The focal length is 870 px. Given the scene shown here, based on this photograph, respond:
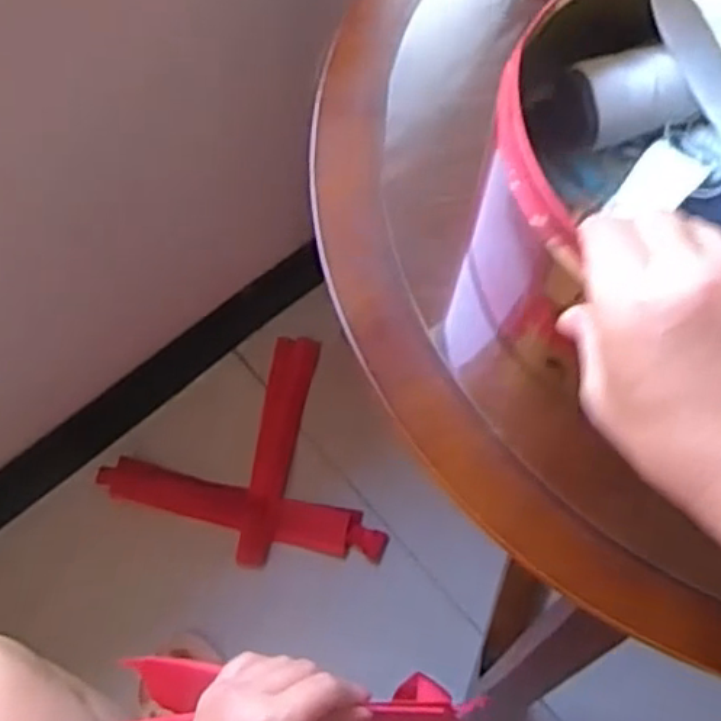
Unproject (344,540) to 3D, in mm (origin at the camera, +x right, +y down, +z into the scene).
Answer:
(-18, 205, 983)

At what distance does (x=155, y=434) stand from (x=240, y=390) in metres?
0.11

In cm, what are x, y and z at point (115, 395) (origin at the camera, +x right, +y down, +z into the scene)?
(-28.9, 4.1, 101.2)

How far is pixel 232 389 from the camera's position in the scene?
1061 mm

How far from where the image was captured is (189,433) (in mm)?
1037

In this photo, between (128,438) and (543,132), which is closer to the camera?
(543,132)

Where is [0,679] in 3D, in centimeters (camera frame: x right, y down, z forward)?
(-22.4, 19.9, 53.0)

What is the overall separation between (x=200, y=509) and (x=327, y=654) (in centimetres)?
21.9

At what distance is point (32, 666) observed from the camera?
1.838ft

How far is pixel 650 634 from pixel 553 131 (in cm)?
25.4

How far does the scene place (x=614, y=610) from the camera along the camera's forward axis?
0.41 metres

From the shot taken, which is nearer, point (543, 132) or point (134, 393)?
point (543, 132)

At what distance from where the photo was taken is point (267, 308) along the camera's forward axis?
1073 mm

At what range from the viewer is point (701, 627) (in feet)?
1.33

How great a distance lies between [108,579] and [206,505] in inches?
5.36

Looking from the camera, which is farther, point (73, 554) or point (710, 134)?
point (73, 554)

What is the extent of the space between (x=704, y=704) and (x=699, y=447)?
2.561ft

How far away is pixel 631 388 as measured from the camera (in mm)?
292

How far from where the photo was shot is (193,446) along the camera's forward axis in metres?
1.03

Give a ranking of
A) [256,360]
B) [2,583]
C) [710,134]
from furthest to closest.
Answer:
[256,360], [2,583], [710,134]

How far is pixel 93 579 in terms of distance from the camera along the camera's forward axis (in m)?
0.96

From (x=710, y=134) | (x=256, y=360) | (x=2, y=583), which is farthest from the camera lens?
(x=256, y=360)

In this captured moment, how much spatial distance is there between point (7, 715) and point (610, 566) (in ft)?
1.23
